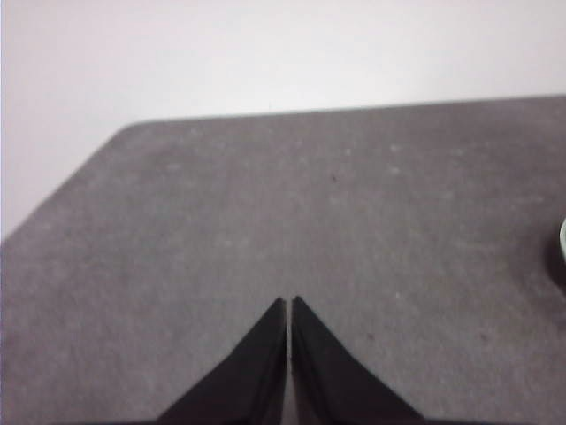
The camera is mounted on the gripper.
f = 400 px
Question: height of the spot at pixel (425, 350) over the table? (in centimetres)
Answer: 0.0cm

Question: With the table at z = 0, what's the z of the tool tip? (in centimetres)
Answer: 12.6cm

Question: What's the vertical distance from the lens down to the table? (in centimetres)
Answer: 21.6cm

